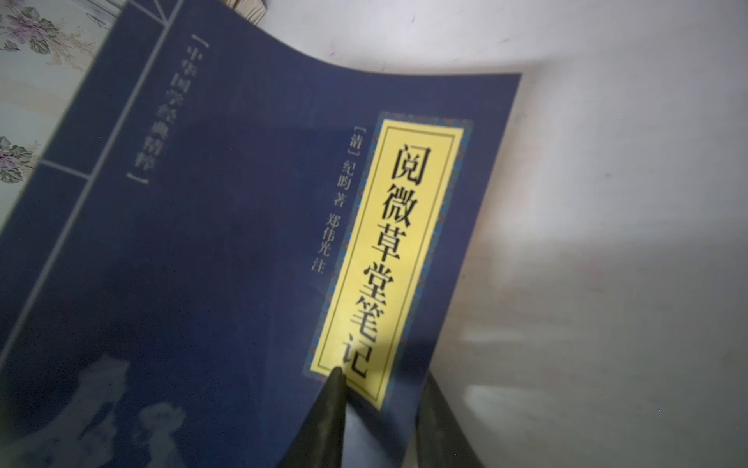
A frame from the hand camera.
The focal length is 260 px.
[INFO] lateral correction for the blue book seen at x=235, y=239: left
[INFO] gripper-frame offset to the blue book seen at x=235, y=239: left 2.1 inches, up 1.6 inches, forward 1.0 inches
